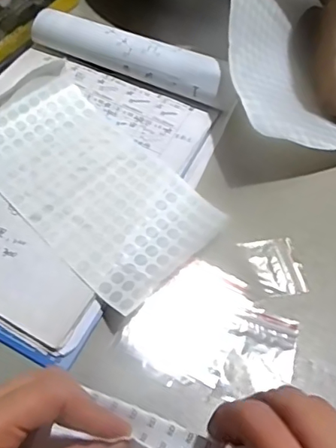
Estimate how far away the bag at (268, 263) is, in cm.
39.7
